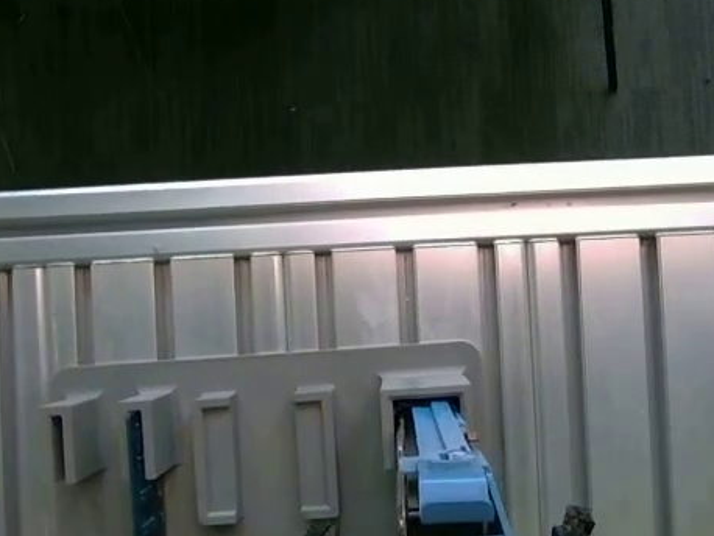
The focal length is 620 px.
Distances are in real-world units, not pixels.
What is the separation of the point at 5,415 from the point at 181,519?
102 mm

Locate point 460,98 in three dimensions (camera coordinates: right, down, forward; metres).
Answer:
(0.191, -0.310, 1.126)

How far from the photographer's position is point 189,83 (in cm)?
117.0

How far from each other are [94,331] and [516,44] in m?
1.02

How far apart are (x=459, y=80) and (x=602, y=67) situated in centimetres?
26.6

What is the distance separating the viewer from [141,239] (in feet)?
1.02

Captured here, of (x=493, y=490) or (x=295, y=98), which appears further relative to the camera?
(x=295, y=98)

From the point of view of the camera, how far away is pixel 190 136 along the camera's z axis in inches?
45.93

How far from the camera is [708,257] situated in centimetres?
28.7

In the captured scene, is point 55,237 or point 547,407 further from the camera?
point 55,237

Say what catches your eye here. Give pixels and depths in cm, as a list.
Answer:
- disk (457, 525): 14.0 cm

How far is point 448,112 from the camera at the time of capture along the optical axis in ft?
3.70

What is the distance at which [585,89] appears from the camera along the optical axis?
1109mm

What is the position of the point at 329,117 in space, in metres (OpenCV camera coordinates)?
(-0.048, -0.275, 1.144)

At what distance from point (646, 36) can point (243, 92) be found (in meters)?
0.75

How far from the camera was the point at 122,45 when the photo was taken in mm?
1185

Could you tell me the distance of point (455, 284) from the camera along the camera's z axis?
0.30 meters

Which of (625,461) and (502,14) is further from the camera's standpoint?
(502,14)
